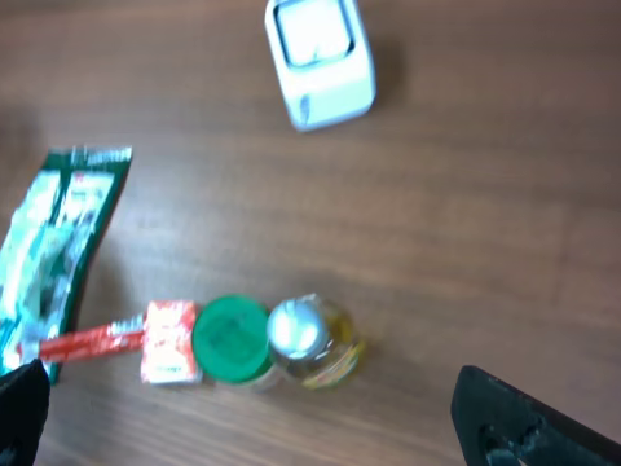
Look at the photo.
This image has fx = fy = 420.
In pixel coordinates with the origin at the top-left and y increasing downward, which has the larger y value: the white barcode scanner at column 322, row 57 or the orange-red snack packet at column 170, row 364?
the orange-red snack packet
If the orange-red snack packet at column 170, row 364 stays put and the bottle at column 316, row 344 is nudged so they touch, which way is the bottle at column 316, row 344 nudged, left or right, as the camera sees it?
left
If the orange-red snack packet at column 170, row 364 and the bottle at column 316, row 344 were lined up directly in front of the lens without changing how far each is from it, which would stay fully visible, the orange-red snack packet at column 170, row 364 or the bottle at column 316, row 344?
the bottle
